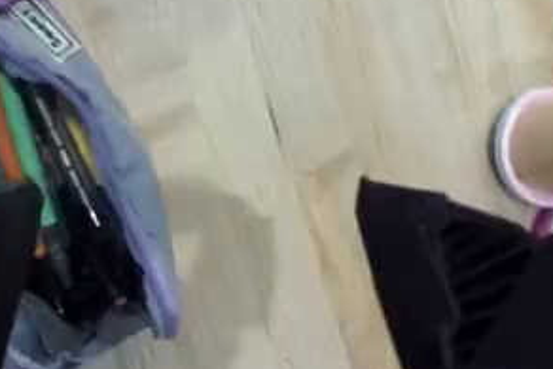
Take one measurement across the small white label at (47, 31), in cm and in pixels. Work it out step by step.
Physical span ~ 3.6 cm
Edge pixels: (17, 1), (71, 55)
Apparent span = sqrt((71 - 17)**2 + (55 - 1)**2) = 76 px
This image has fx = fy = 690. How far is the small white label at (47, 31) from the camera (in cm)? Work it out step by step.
Depth = focal length * physical span / apparent span = 690 * 3.6 / 76 = 32.7 cm
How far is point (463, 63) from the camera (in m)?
0.458
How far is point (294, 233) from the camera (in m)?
0.425
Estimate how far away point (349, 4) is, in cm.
43.5
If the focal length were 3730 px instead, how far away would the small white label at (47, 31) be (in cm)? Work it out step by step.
Depth = focal length * physical span / apparent span = 3730 * 3.6 / 76 = 176.7 cm
